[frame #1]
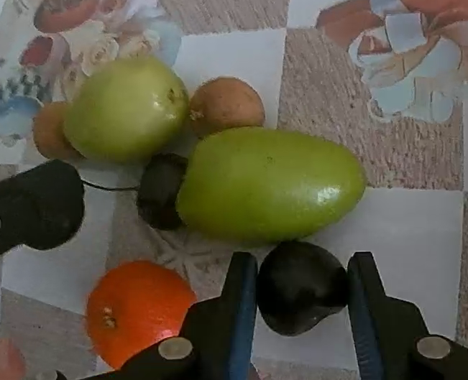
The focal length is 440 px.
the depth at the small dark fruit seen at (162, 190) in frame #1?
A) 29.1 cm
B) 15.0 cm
B
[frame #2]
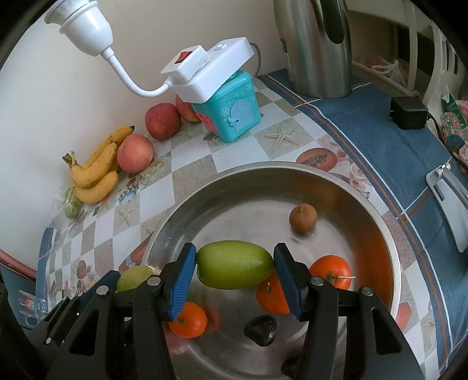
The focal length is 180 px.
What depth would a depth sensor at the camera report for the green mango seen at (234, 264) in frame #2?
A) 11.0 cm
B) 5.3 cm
A
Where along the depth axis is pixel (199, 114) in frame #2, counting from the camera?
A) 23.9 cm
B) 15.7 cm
A
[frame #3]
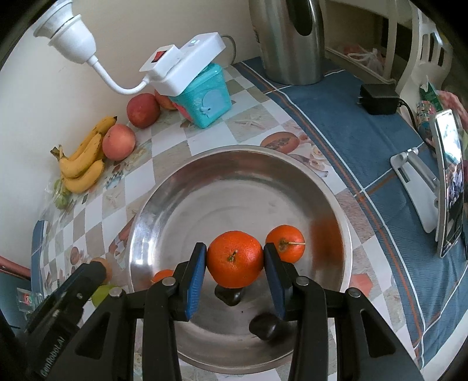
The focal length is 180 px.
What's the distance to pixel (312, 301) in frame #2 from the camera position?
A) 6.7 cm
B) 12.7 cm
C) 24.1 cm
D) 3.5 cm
A
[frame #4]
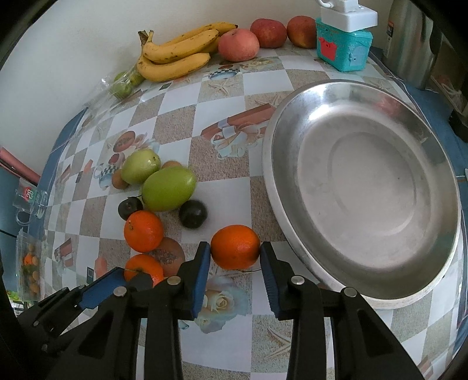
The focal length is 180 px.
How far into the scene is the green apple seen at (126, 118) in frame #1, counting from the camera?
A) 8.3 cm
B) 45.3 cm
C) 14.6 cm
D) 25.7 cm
C
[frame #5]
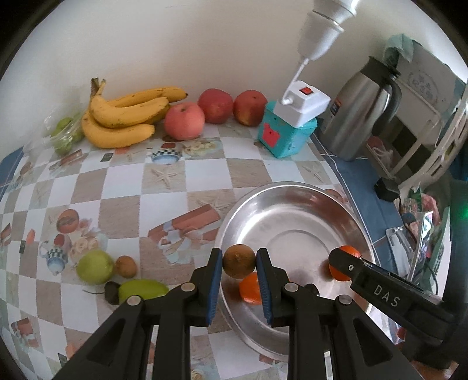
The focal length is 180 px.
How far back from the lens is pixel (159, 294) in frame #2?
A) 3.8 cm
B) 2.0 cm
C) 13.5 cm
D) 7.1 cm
D
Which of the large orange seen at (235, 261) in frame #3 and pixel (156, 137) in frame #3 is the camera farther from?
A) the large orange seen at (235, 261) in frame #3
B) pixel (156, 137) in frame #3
B
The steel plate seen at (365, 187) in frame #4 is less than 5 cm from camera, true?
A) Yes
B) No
B
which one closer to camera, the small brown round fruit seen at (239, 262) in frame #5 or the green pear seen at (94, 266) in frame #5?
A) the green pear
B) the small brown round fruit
B
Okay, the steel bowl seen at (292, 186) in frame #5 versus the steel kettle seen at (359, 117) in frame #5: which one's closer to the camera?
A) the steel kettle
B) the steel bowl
B
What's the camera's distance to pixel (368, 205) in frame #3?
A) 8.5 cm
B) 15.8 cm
B
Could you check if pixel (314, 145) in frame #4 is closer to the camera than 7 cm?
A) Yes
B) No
B
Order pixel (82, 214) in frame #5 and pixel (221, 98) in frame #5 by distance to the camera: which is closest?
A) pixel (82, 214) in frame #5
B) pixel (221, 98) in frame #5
A
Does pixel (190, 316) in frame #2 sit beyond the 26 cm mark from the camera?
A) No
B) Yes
A
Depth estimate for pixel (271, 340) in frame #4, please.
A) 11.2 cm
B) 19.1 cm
A
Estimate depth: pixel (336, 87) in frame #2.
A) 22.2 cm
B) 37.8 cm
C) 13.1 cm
A
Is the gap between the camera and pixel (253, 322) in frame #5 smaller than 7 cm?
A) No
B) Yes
A
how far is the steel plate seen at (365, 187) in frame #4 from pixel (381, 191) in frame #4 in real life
1.9 cm.
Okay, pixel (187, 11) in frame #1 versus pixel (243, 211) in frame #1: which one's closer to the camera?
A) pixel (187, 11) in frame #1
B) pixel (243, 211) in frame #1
B
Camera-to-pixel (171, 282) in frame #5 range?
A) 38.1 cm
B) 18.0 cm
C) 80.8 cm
B
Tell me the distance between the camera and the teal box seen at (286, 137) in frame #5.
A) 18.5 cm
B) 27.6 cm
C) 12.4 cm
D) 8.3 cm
B
